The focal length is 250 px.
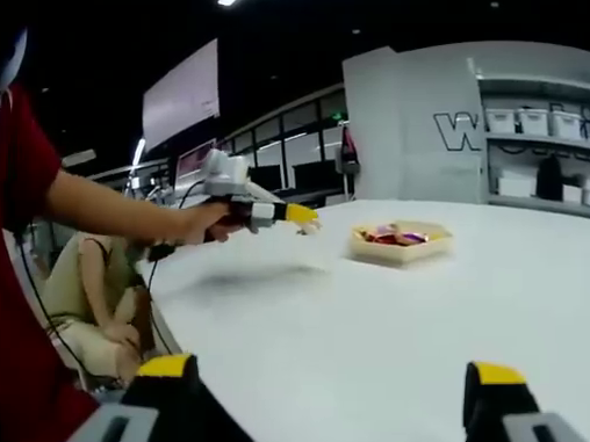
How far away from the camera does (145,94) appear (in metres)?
0.970

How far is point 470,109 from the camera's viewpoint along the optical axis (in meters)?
1.893

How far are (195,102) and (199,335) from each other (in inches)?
33.29

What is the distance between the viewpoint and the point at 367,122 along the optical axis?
2.581 metres

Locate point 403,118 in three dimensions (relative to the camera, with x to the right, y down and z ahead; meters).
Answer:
(1.167, -1.188, 2.379)

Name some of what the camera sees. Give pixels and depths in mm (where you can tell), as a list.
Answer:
- container (401, 243): 386 mm
- red sleeve (34, 153)
- large round white table (433, 331): 188 mm

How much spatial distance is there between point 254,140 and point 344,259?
4.554m

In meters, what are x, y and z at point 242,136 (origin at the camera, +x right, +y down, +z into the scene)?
(-1.123, -1.769, 4.792)

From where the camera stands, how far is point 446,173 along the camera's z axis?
3.572 feet

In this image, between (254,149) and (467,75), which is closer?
(467,75)

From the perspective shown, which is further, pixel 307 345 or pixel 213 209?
pixel 213 209

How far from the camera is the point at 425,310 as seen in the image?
22.6 cm

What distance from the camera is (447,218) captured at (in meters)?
0.668

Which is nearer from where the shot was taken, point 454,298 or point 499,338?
point 499,338

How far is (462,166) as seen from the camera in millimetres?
1002

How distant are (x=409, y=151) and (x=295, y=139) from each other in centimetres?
208.1

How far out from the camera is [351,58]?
2522mm

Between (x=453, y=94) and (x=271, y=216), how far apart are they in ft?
9.020
